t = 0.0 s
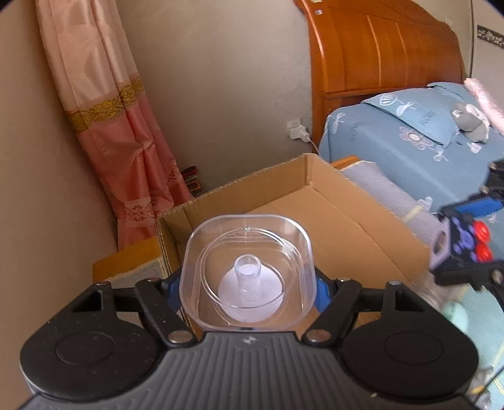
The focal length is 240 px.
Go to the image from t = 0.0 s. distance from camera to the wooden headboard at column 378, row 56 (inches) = 32.9
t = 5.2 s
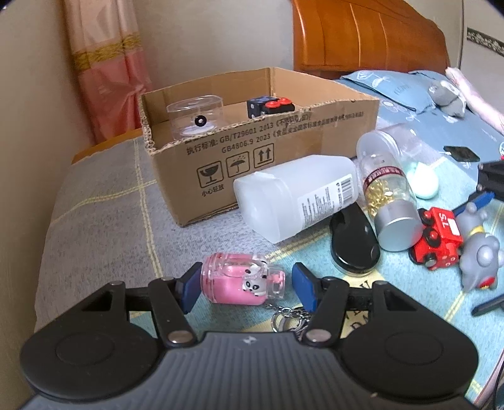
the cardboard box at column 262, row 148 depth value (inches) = 7.5
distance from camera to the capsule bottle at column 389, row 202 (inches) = 6.3
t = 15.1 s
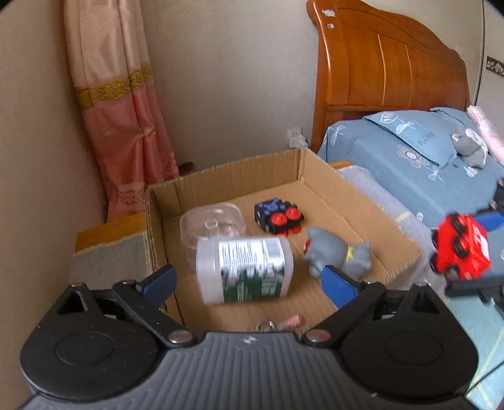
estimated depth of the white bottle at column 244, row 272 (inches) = 7.6
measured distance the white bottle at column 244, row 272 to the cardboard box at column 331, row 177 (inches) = 8.1
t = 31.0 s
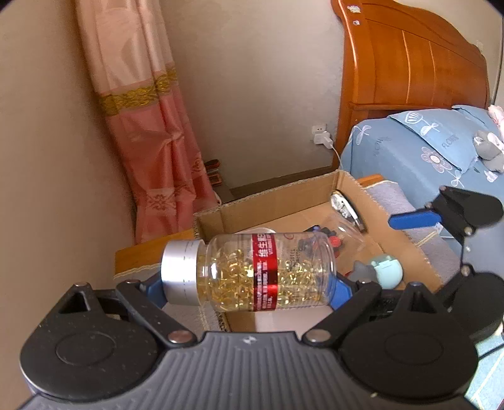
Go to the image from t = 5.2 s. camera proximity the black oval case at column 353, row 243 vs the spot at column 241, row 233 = black oval case at column 353, row 243
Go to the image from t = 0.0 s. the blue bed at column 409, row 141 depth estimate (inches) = 27.3
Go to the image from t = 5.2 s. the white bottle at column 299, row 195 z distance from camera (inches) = 6.0
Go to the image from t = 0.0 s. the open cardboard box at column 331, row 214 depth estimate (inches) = 13.5
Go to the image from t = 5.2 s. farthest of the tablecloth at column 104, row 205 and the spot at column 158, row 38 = spot at column 158, row 38
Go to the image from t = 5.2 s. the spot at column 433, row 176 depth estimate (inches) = 8.2
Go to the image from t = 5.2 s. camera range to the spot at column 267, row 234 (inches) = 6.7
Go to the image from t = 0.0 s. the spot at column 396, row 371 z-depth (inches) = 1.6
